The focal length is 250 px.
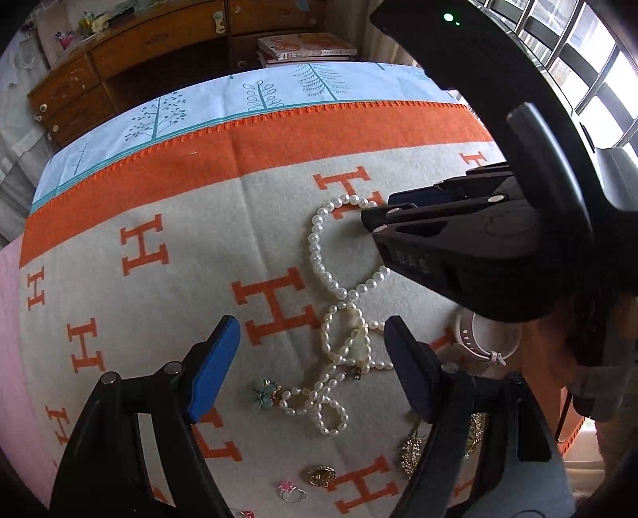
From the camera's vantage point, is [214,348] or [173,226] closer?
[214,348]

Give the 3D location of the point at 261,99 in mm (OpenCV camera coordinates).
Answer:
(-58, -171, 235)

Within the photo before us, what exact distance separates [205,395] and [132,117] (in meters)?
0.336

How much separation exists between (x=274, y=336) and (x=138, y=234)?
137mm

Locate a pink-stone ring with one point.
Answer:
(291, 492)

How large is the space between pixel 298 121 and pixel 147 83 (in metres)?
0.900

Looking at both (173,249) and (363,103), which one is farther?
(363,103)

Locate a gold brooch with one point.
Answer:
(321, 475)

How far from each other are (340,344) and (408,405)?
68mm

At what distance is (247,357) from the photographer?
0.459ft

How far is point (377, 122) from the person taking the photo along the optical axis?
0.230 metres

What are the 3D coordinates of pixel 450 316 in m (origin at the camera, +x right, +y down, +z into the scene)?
(0.104, 0.050, 0.159)

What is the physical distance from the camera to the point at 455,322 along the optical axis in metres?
0.157

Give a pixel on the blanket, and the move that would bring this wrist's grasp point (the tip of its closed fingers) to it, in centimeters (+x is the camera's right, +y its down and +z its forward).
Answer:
(160, 191), offset (-13.3, -8.5, 4.9)

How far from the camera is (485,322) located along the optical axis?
6.23 inches

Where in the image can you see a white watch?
(476,339)

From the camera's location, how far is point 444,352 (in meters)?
0.148

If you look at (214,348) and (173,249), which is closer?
(214,348)

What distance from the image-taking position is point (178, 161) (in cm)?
19.3

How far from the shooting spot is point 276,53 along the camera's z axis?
46.7 centimetres

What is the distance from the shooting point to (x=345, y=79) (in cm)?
26.6
